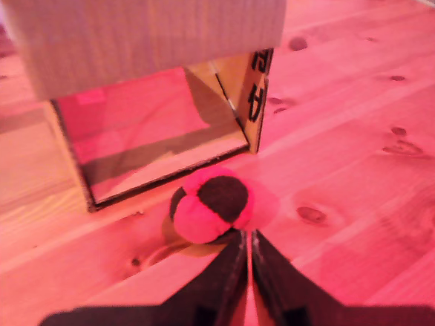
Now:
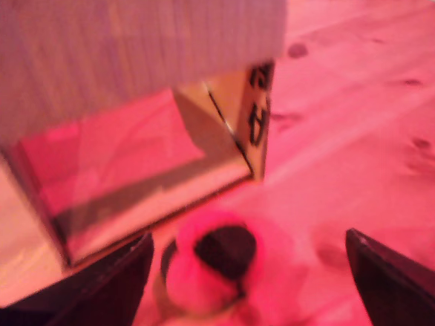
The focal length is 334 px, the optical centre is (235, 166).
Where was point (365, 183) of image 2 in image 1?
[344, 159]
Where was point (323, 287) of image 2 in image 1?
[299, 236]
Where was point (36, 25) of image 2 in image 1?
[94, 7]
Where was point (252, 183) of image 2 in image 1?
[248, 153]
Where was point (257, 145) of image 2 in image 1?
[254, 121]
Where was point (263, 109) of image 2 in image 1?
[261, 89]
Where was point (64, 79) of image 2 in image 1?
[109, 49]
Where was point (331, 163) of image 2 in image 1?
[317, 141]
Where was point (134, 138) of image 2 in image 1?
[151, 108]
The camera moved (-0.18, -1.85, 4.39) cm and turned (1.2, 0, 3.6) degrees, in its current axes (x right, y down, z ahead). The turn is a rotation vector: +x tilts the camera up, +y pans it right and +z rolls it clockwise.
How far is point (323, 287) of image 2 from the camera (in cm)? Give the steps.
Match in image 1: (299, 236)
Lens distortion: small
With the camera's turn undone = (299, 236) rotated by (-1.2, 0, -3.6) degrees = (304, 239)
Parallax in y = 239 - 287 = -48 px
Pixels from centre = 239 - 166 = 73 px
Depth = (focal length * move down - pixels from centre * move ahead) / parallax = (334 * (-1.85) - 73 * 4.39) / (-48) = (-617.9 - 320.47) / (-48) = -938.37 / (-48) = 19.5 cm
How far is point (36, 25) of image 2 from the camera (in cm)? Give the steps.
Match in image 1: (94, 7)
Lens distortion: small
With the camera's turn undone = (94, 7) rotated by (-1.2, 0, -3.6) degrees = (86, 25)
Parallax in x = 86 - 36 = 50 px
Pixels from centre = 86 - 235 = -149 px
Depth = (focal length * move right - pixels from centre * move ahead) / parallax = (334 * (-0.18) - (-149) * 4.39) / 50 = (-60.12 - (-654.11)) / 50 = 593.99 / 50 = 11.9 cm
